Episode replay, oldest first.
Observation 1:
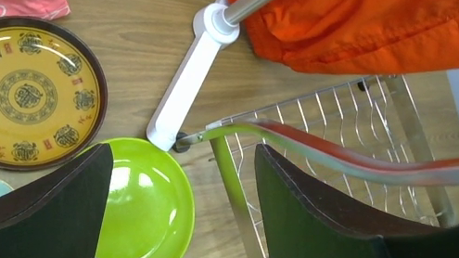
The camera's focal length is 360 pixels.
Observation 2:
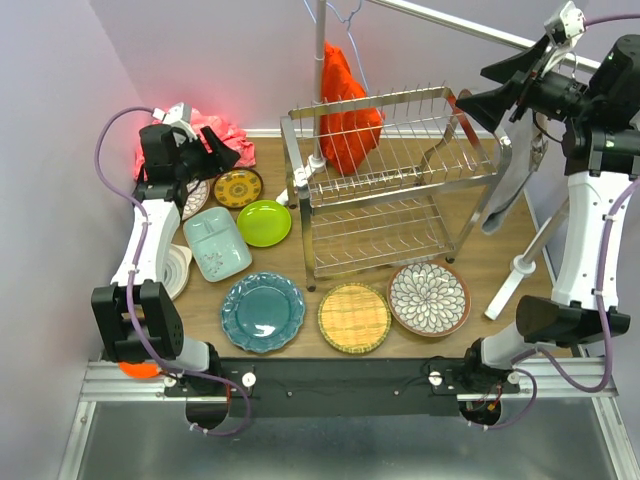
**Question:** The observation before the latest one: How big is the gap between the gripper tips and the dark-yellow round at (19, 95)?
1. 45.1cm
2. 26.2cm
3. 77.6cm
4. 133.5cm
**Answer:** 2.

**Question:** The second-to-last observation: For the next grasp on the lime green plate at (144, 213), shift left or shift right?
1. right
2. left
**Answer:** 2.

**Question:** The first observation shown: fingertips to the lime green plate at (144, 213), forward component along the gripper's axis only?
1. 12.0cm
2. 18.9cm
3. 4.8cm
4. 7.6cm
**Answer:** 4.

